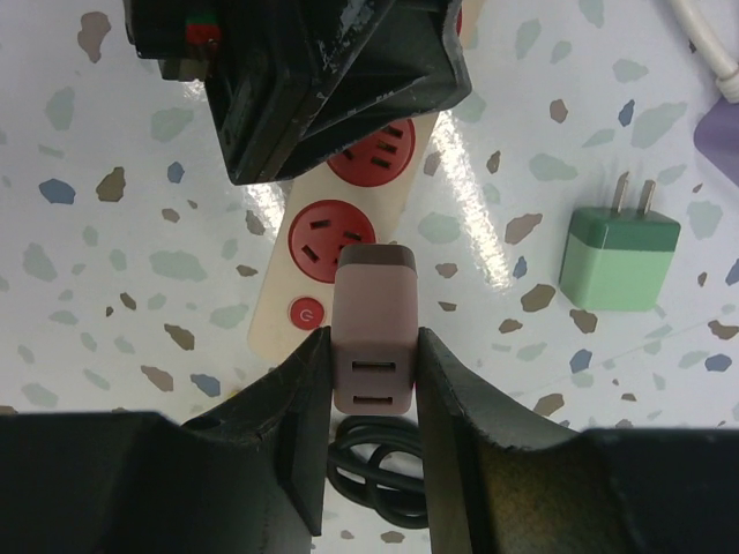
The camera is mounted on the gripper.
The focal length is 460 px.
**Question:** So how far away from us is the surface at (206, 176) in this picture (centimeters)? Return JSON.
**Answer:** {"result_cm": 20.9}

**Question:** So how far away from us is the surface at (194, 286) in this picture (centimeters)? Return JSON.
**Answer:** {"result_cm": 23.0}

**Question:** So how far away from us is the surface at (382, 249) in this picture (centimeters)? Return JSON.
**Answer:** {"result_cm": 14.6}

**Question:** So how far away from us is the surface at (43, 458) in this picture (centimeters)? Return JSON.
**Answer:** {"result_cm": 3.2}

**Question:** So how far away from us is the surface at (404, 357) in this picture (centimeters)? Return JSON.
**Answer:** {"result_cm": 13.0}

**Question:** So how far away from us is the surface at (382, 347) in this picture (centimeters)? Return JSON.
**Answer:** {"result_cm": 12.7}

